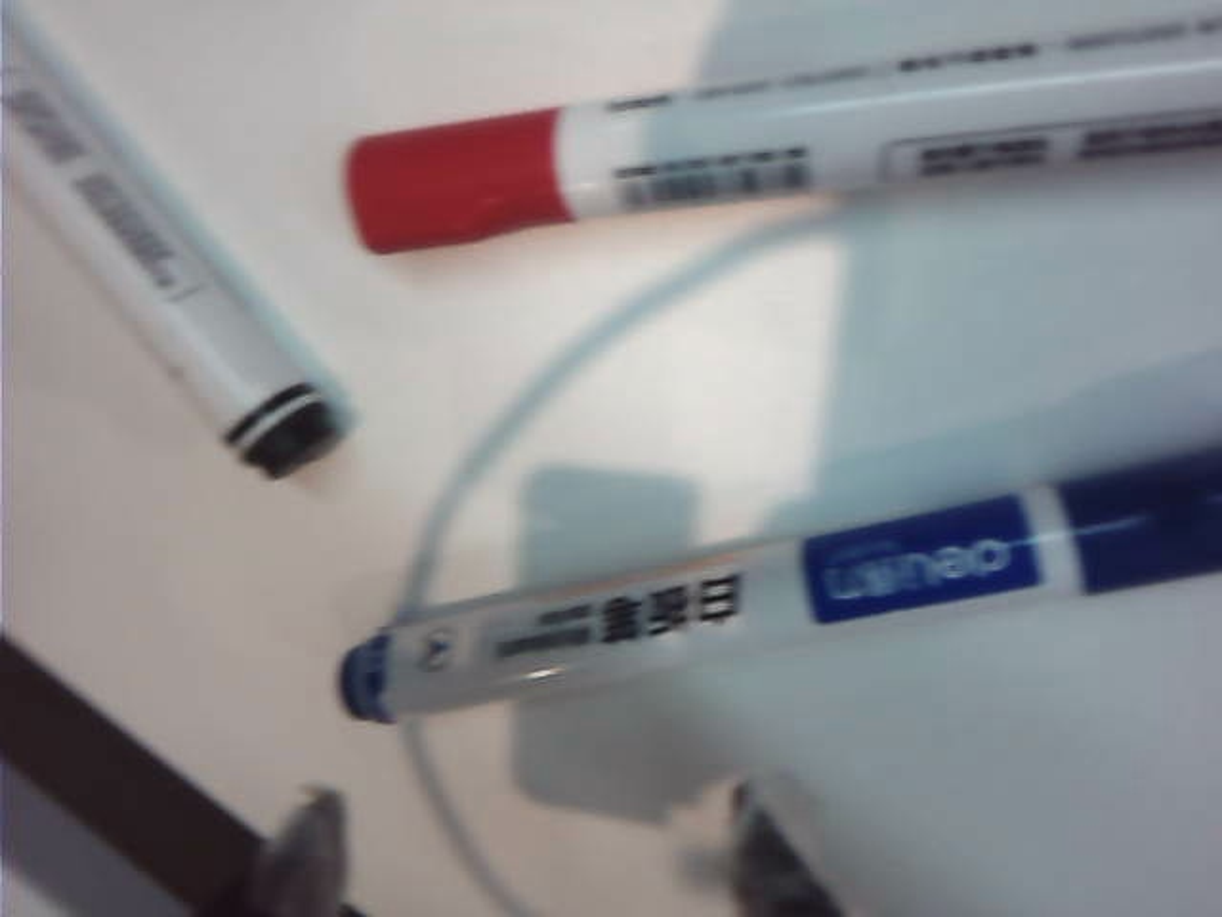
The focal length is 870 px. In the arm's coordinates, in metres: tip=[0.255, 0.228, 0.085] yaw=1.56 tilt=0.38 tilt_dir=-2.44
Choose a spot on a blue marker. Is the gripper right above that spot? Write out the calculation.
Blue marker: pixel (764, 612)
Spot straight below the gripper: (626, 649)
Offset right in the picture ≈ 0.020 m
Offset up in the picture ≈ 0.009 m
Picture right, in the arm's axes = (cos(yaw), sin(yaw)) = (cos(1.56), sin(1.56)) = (0.011, 1.000)
Picture up, in the arm's axes = (-sin(yaw), cos(yaw)) = (-1.000, 0.011)
Move = offset right × picture right + offset up × picture up = 0.020 × (0.011, 1.000) + 0.009 × (-1.000, 0.011) = (-0.009, 0.020) m
New position = tip + move = (0.255, 0.228) + (-0.009, 0.020) = (0.246, 0.248) m
Length of the move = √((-0.009)² + 0.020²) = 0.022 m
Lined up (within 0.02 m)? 0.022 ≥ 0.02, so no
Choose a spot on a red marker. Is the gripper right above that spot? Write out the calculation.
Red marker: pixel (764, 161)
Spot straight below the gripper: (626, 649)
Offset right in the picture ≈ 0.016 m
Offset up in the picture ≈ 0.068 m
Picture right, in the arm's axes = (cos(yaw), sin(yaw)) = (cos(1.56), sin(1.56)) = (0.011, 1.000)
Picture up, in the arm's axes = (-sin(yaw), cos(yaw)) = (-1.000, 0.011)
Move = offset right × picture right + offset up × picture up = 0.016 × (0.011, 1.000) + 0.068 × (-1.000, 0.011) = (-0.068, 0.017) m
New position = tip + move = (0.255, 0.228) + (-0.068, 0.017) = (0.187, 0.245) m
Length of the move = √((-0.068)² + 0.017²) = 0.070 m
Lined up (within 0.02 m)? 0.070 ≥ 0.02, so no
